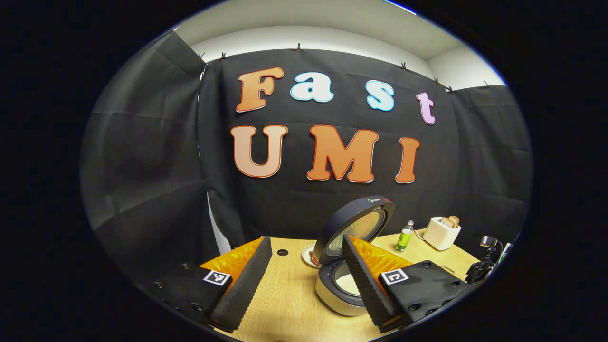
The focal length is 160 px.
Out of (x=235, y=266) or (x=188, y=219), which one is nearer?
(x=235, y=266)

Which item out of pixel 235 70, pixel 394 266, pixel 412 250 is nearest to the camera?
pixel 394 266

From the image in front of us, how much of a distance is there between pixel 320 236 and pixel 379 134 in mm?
702

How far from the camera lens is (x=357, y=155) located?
76.5 centimetres

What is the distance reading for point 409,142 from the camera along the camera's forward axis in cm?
74.2

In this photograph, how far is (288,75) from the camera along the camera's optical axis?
0.704m

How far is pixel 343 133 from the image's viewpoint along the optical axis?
2.462ft

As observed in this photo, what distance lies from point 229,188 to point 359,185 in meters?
0.799

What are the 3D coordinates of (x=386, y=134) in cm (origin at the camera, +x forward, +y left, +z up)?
(74.2, -47.2, 25.8)

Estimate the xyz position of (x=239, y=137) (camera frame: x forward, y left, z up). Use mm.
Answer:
(789, 365, 241)

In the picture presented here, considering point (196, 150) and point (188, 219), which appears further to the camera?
point (196, 150)

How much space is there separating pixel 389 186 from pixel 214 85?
52.47 inches

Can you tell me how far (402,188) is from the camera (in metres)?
0.793

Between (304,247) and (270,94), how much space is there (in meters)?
0.978

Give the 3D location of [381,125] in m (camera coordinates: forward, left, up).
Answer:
(0.735, -0.436, 0.313)

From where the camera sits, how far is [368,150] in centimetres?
75.8

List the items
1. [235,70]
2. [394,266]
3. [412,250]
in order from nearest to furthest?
[394,266] < [412,250] < [235,70]

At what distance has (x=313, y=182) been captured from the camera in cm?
80.9

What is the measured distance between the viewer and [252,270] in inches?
3.51

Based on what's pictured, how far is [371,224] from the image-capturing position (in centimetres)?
40.5

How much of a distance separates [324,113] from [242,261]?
0.798m

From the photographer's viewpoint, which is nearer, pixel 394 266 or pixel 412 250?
pixel 394 266

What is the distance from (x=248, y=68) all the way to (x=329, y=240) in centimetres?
109.0
